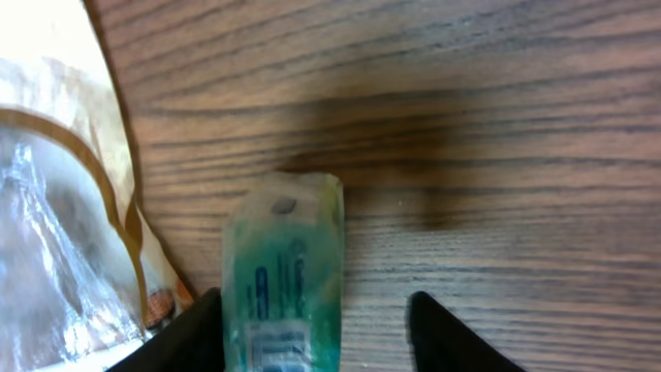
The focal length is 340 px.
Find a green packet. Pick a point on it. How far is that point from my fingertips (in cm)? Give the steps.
Where the fingertips would meet: pixel (326, 307), depth ≈ 9.5 cm
Green packet: pixel (283, 237), depth ≈ 7.7 cm
Forward = object depth - fingertip depth = 7.7 - 9.5 = -1.8 cm
Right of the fingertips ≈ -1.0 cm
Down from the fingertips ≈ -2.3 cm
Straight-line distance = sqrt(forward^2 + right^2 + down^2) = sqrt((-1.8)^2 + (-1.0)^2 + (-2.3)^2) = 3.1 cm
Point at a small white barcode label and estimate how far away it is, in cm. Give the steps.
Position in the image: (276, 339)
Edge pixels: (246, 346), (309, 346)
Size in pixels = 309 - 246 = 63 px
Real size ≈ 1.5 cm
Distance = focal length * real size / size in pixels = 340 * 1.5 / 63 = 8.1 cm
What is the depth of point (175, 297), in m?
0.137
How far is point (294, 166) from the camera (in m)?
0.122
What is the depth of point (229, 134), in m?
0.125
